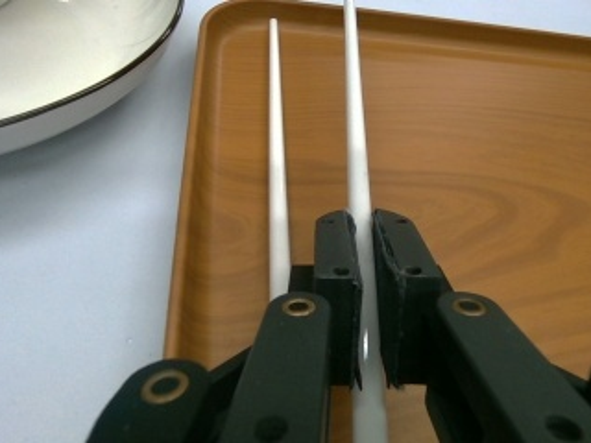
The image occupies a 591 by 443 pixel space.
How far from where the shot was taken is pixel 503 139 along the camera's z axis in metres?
0.18

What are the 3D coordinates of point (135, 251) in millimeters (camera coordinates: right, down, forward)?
(-48, 9, 124)

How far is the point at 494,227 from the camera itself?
143 mm

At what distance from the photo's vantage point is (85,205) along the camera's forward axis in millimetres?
131

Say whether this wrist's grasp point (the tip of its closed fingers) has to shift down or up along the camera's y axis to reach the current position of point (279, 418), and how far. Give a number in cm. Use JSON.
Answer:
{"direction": "down", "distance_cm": 1.6}

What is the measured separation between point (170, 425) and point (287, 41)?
188 millimetres

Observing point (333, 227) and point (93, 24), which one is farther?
point (93, 24)

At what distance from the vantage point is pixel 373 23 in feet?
0.69

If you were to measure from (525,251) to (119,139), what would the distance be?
0.15m

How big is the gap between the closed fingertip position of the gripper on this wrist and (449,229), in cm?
4.7

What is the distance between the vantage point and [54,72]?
157mm

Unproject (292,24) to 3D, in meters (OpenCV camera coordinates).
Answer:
(-0.001, -0.101, 0.205)

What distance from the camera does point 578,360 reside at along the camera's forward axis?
0.380 ft

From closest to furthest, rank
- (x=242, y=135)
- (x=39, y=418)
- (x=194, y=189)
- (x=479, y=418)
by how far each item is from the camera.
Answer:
(x=479, y=418) → (x=39, y=418) → (x=194, y=189) → (x=242, y=135)

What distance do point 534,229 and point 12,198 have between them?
179 mm

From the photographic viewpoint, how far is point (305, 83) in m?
0.18

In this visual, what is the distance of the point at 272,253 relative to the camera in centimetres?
12.0

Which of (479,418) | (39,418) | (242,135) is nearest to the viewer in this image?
(479,418)

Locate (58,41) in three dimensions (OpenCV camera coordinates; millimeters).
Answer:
(-96, -73, 168)

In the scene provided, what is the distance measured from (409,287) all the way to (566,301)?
9.0 centimetres

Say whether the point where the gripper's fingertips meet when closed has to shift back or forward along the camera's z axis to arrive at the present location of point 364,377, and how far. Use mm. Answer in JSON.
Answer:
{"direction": "back", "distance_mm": 31}

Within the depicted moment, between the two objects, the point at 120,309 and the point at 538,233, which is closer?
the point at 120,309

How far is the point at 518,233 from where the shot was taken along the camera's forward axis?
0.14 m

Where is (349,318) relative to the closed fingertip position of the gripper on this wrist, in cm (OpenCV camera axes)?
(-0.6, 1.1, -3.7)

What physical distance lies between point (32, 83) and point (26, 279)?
3.12 inches

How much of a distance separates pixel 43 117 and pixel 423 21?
7.53 inches
